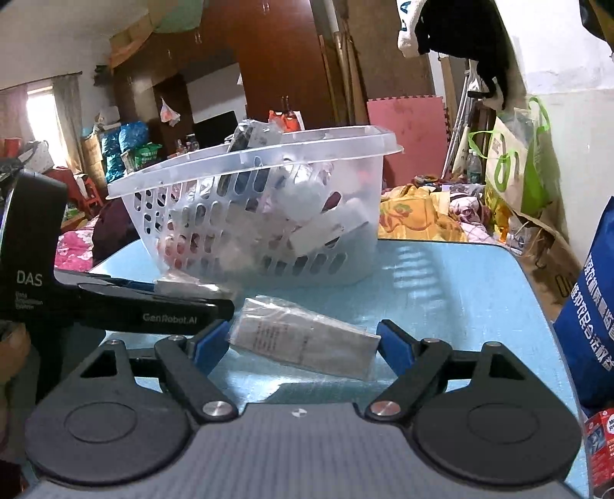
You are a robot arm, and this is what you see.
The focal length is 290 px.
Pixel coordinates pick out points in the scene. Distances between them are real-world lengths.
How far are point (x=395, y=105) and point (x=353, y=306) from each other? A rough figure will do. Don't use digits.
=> Two hundred sixty-eight centimetres.
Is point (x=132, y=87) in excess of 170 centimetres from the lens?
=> Yep.
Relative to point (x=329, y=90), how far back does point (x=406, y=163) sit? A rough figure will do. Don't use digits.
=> Forty-six centimetres.
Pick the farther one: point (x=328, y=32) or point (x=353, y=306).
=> Point (x=328, y=32).
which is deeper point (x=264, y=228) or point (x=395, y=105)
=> Point (x=395, y=105).
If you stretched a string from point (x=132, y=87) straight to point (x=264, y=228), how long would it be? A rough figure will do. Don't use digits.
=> Three hundred seventy-six centimetres.
